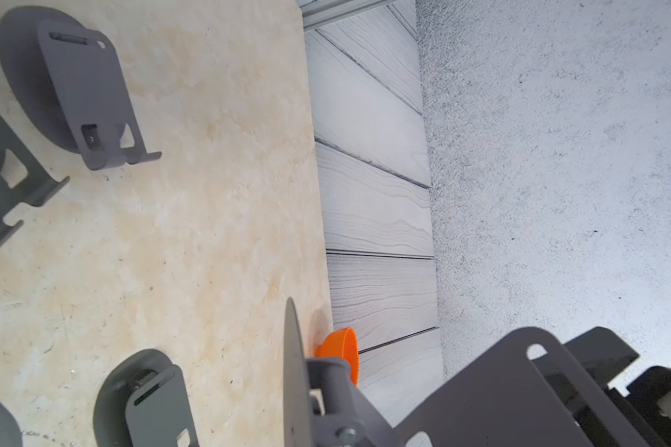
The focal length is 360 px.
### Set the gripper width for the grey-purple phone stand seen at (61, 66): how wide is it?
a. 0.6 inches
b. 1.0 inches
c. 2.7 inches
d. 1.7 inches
c.

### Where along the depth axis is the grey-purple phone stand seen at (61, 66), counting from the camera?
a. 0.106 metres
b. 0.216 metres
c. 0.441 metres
b.

